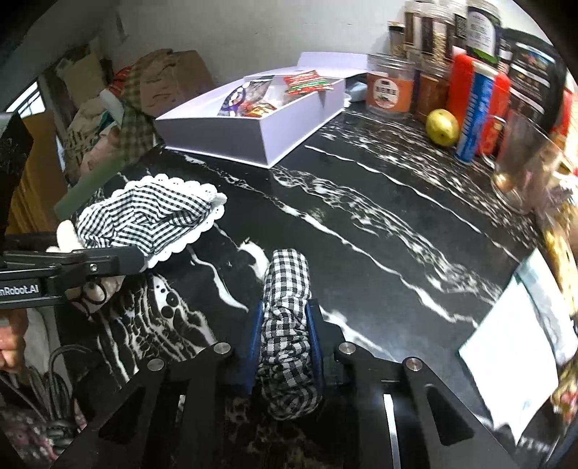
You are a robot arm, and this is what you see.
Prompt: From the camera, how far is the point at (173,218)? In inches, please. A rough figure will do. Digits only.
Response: 5

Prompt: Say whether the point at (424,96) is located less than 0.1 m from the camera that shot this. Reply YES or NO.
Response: NO

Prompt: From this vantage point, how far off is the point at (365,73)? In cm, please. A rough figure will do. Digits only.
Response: 34

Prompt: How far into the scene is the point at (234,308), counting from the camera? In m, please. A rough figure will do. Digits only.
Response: 0.14

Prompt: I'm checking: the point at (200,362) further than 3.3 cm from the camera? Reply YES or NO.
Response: YES

